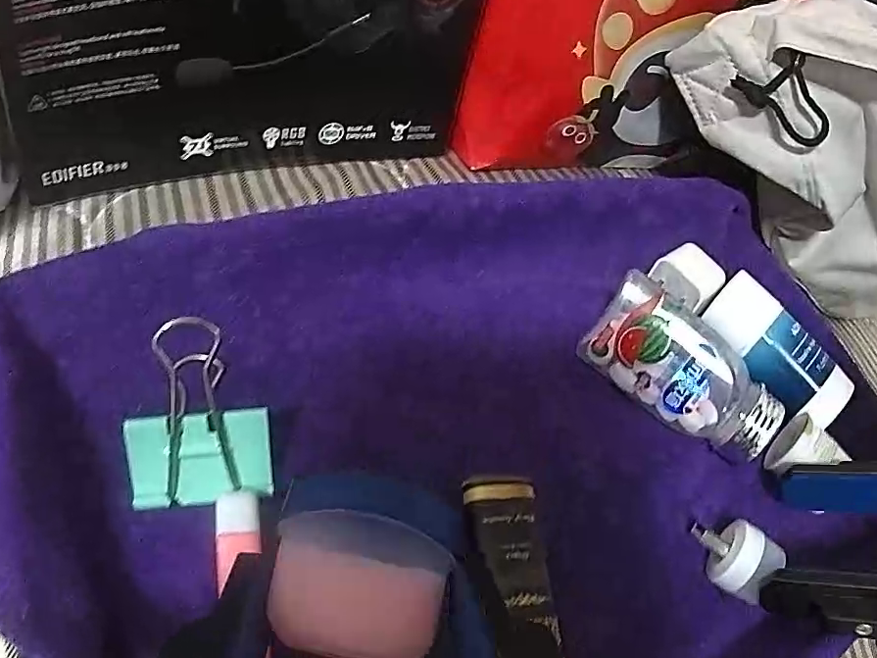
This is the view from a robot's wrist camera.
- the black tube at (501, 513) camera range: 173 mm
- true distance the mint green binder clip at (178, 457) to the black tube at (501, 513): 94 mm
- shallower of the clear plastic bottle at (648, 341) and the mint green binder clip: the mint green binder clip
